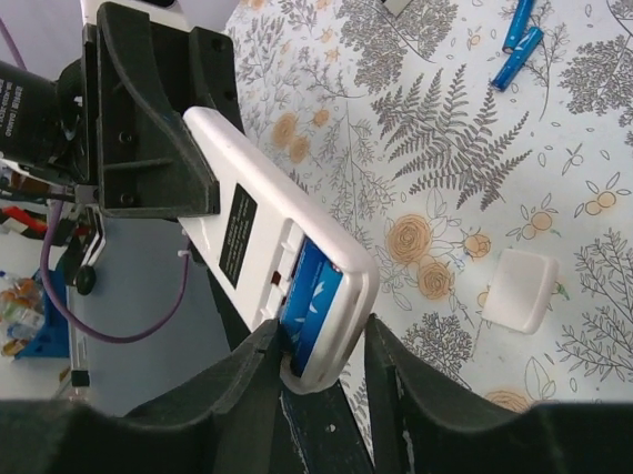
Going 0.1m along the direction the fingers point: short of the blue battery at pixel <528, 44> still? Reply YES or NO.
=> YES
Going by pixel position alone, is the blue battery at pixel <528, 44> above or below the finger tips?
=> above
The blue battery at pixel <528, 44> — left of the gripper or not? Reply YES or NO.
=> NO
